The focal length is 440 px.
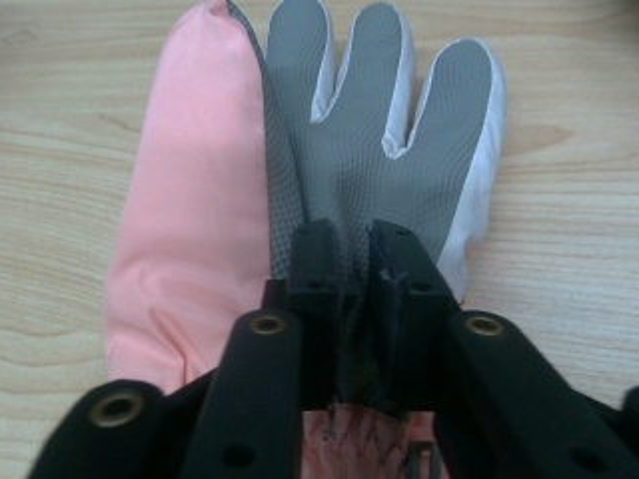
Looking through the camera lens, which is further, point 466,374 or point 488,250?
point 488,250

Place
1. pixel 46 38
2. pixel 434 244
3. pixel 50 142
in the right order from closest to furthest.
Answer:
pixel 434 244 → pixel 50 142 → pixel 46 38

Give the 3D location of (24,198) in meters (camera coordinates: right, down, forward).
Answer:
(-0.122, -0.017, 0.175)

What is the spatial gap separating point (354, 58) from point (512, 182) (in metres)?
0.07

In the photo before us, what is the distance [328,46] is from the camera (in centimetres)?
15.2

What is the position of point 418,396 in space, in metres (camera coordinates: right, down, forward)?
(0.018, 0.028, 0.078)

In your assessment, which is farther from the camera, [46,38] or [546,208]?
[46,38]

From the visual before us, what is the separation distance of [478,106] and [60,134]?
174mm

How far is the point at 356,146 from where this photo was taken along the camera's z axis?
0.384 feet

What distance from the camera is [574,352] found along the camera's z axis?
0.12m

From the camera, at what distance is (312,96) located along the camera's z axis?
0.444ft

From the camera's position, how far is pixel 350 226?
0.350 feet

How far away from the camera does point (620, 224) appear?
0.14 meters

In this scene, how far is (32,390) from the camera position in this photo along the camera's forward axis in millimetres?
136

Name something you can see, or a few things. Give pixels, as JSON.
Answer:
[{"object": "pink glove", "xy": [184, 220]}]

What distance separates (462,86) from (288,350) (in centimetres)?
11.0

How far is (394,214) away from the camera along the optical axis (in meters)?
0.10

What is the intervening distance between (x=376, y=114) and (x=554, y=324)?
0.08m
